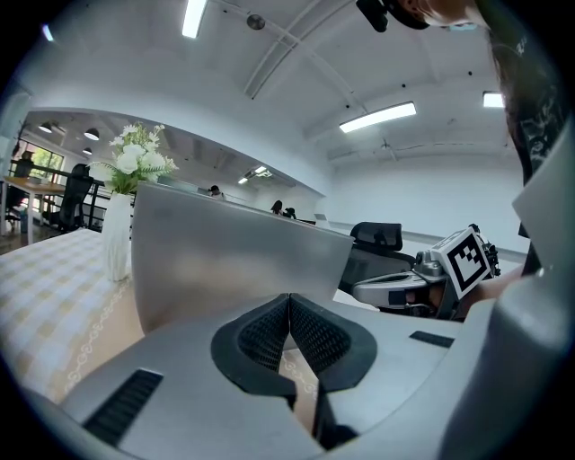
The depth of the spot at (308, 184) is 3.1 m.
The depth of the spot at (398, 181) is 2.4 m.
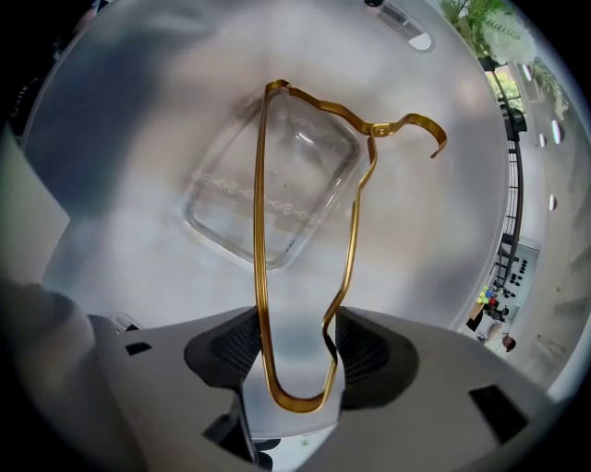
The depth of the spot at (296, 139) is 0.2 m.
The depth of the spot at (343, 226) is 0.3 m.
